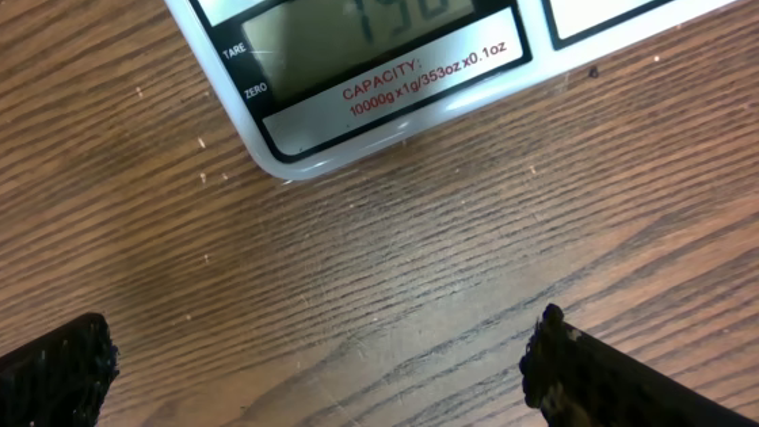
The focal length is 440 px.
How far away from the fingertips is the scale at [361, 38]? In centimetres, please.
Roughly 7.0 cm.

